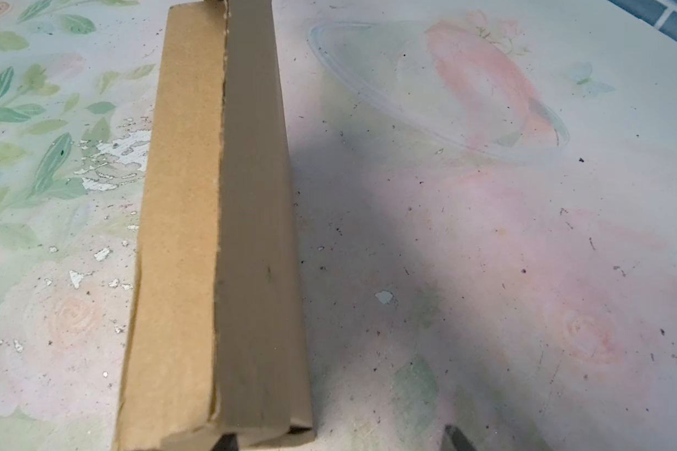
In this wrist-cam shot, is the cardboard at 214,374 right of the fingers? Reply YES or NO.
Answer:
NO
